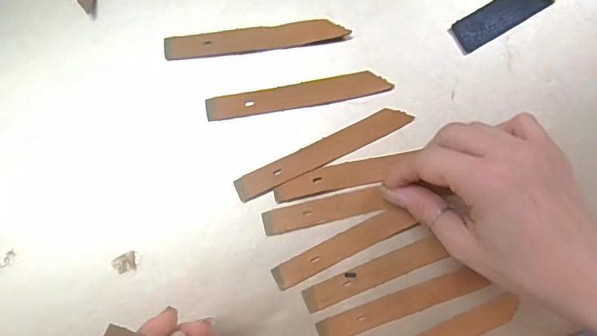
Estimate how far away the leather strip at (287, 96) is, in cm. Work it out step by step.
Endpoints: (206, 112), (387, 80)
Actual size: about 12.5 cm
Apparent size = sqrt((387 - 206)^2 + (112 - 80)^2) = 184 px
Focal length: about 460 px
Distance from the camera = focal length * actual size / apparent size = 460 * 12.5 / 184 = 31.2 cm
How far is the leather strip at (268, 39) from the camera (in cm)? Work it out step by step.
Endpoints: (164, 52), (350, 29)
Actual size: about 12.8 cm
Apparent size = sqrt((350 - 164)^2 + (52 - 29)^2) = 187 px
Distance from the camera = focal length * actual size / apparent size = 460 * 12.8 / 187 = 31.5 cm
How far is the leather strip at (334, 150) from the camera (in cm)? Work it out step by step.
Endpoints: (237, 193), (405, 112)
Actual size: about 12.5 cm
Apparent size = sqrt((405 - 237)^2 + (193 - 112)^2) = 187 px
Distance from the camera = focal length * actual size / apparent size = 460 * 12.5 / 187 = 30.7 cm
